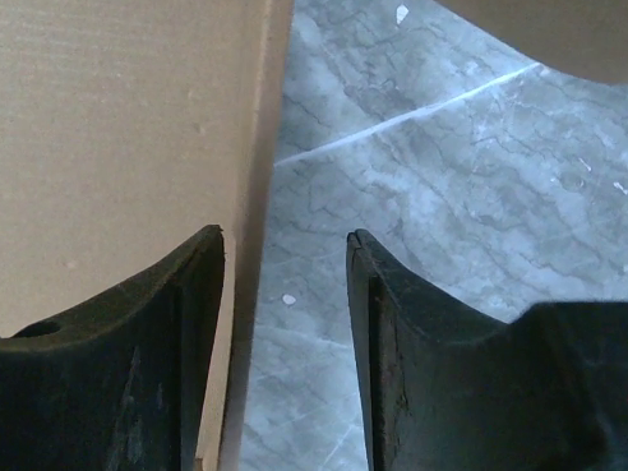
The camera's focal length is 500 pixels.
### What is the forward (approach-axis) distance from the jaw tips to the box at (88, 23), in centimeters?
5.7 cm

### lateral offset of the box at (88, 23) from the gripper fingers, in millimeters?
Left by 66 mm

